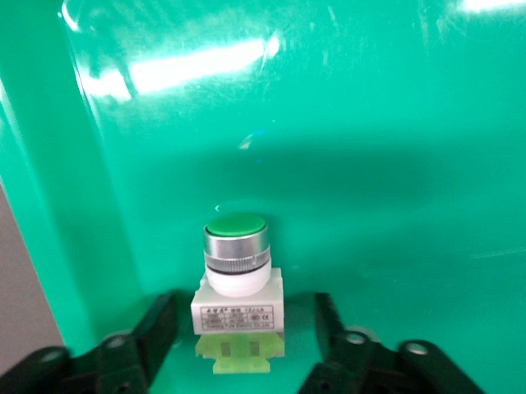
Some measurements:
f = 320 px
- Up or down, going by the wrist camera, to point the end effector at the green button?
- As shown by the wrist cam, the gripper reaches the green button in aim by moving up.
